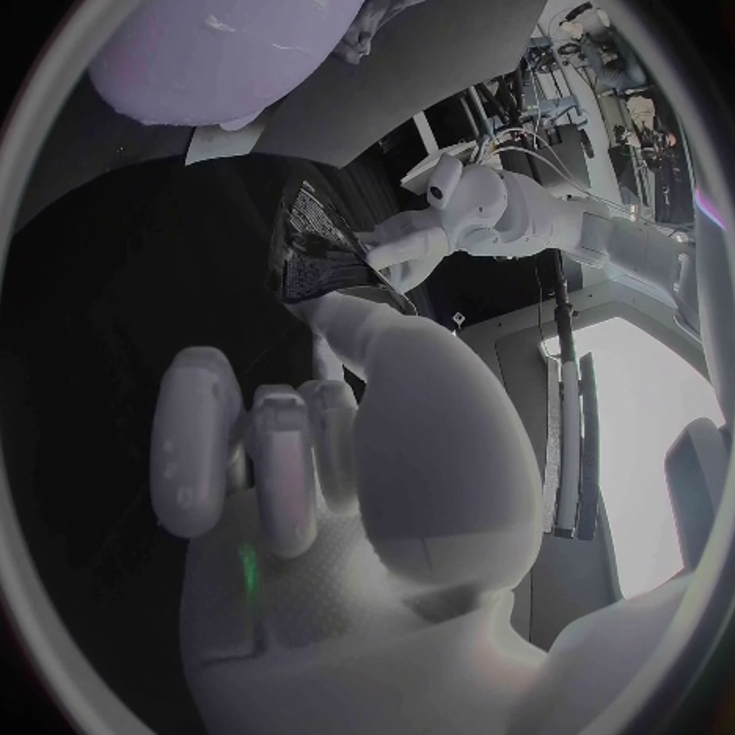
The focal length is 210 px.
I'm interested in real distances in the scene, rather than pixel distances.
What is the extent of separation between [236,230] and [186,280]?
0.796 ft

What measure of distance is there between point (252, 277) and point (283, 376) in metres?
0.289

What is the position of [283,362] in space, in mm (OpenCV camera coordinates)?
(-285, -15, 683)

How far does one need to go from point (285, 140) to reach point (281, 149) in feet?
0.080

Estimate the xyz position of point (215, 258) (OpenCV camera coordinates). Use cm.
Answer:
(-45.3, -26.2, 50.2)

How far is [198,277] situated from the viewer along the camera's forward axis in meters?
0.451

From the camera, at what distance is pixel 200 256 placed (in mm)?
457

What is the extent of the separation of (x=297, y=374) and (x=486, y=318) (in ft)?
9.200

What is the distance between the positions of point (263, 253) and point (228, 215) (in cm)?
16.7

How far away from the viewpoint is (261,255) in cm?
65.6

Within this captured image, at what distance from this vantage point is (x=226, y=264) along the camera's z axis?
0.534 metres

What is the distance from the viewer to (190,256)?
42.9 cm

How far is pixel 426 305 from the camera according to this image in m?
2.670

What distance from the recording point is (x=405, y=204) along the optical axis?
2.638 m

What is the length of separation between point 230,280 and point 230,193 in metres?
0.282

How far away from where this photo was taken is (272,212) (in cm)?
71.4

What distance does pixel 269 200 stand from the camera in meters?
0.709

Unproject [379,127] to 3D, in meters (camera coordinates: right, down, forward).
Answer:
(0.034, -0.519, 0.430)
